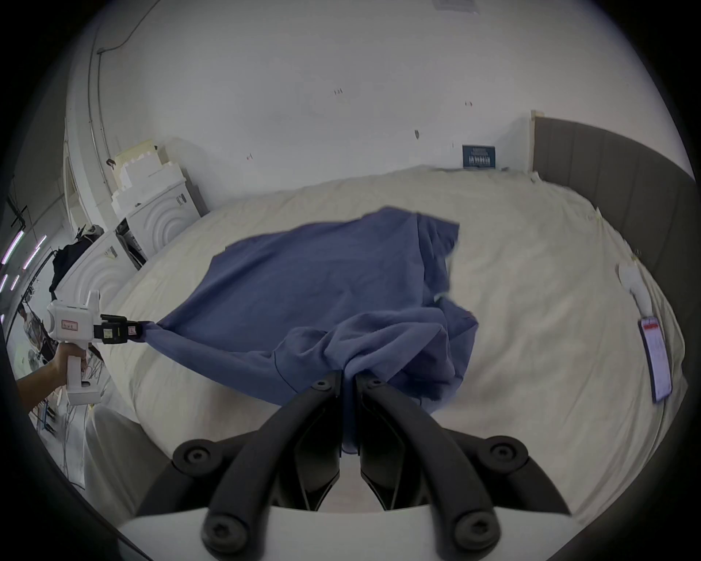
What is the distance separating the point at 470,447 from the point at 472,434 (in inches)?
6.30

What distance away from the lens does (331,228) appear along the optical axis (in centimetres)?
46.3

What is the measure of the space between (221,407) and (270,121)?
1.293 m

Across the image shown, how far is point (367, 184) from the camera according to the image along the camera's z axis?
76.7 centimetres

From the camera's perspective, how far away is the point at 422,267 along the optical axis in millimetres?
298

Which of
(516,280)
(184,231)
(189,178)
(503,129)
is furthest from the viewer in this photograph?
(189,178)

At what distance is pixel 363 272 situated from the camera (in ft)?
1.062

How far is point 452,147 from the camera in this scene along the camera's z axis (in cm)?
79.9

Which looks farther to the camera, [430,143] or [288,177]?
[288,177]

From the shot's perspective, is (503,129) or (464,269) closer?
(464,269)

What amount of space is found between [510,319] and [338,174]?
1.075 m

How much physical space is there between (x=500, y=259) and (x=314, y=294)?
1.049 feet

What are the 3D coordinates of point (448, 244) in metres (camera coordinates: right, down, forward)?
(0.179, -0.067, 0.350)

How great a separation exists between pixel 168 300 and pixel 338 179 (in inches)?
34.99

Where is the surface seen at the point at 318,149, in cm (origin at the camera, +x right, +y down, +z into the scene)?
(-17.5, -70.9, 96.5)

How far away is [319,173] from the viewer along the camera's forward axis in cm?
105.9

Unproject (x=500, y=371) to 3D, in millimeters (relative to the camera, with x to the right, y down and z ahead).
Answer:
(171, 103, 183)

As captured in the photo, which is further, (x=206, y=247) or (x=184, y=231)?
(x=184, y=231)

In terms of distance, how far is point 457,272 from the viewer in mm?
305

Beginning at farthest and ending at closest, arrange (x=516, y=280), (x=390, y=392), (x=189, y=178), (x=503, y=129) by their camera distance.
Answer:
(x=189, y=178) > (x=503, y=129) > (x=516, y=280) > (x=390, y=392)

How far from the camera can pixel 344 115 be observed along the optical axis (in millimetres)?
820

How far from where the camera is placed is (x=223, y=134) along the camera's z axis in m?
0.962

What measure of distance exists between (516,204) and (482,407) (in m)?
0.527
